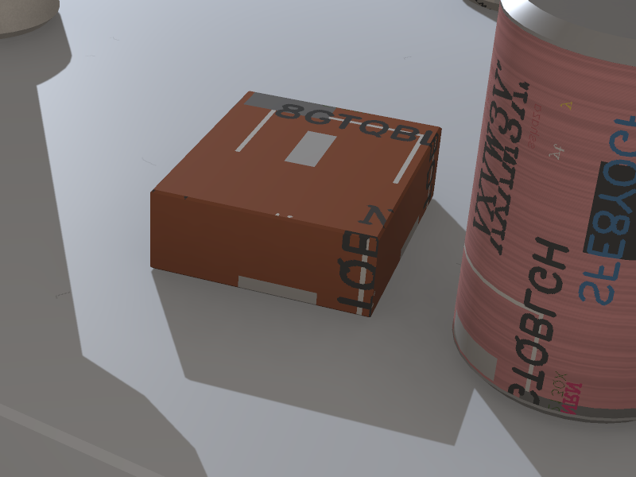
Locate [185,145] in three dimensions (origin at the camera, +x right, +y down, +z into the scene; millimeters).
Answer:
(-51, -36, 471)

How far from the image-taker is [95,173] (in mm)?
445

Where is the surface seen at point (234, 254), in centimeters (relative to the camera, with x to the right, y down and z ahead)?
(-2.6, 0.5, 37.8)

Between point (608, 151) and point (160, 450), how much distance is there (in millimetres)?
135

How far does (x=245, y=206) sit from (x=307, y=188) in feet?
0.077

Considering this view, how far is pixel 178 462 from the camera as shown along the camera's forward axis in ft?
1.021

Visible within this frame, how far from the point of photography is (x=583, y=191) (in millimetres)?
301

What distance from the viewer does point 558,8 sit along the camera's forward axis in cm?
29.9

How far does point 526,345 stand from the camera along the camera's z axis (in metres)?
0.328

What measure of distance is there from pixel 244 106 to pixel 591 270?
0.551 feet

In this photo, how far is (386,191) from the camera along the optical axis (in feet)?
1.269

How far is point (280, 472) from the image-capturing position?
1.019ft

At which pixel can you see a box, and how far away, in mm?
(296, 202), 376 mm

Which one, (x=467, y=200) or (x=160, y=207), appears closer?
(x=160, y=207)

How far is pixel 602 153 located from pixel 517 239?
35 millimetres

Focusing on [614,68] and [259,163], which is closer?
[614,68]

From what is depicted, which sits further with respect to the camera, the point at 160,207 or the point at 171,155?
the point at 171,155

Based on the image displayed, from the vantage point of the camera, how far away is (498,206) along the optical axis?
0.322 meters
